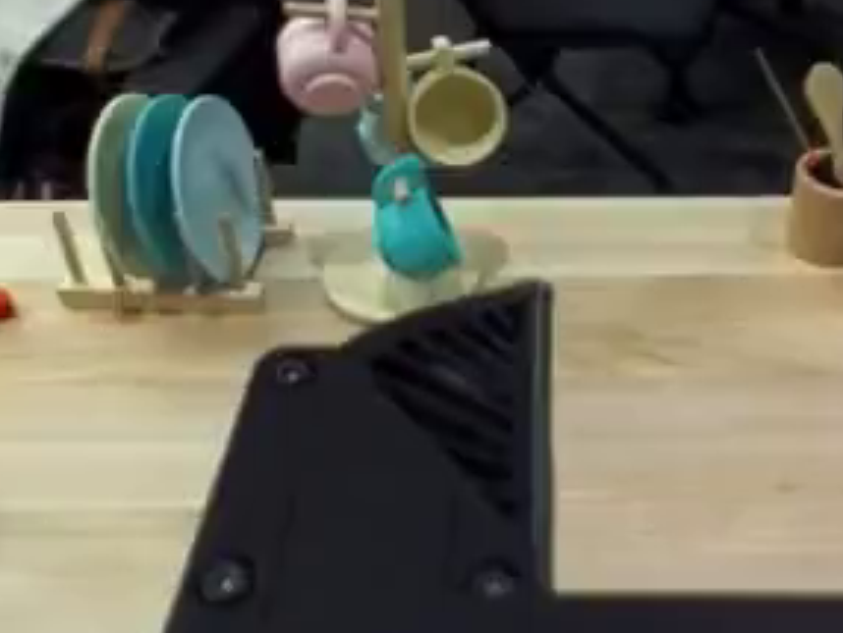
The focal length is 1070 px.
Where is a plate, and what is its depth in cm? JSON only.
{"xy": [216, 169], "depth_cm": 68.3}
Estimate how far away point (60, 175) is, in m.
1.317
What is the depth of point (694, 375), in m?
0.638
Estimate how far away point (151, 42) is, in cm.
130.0
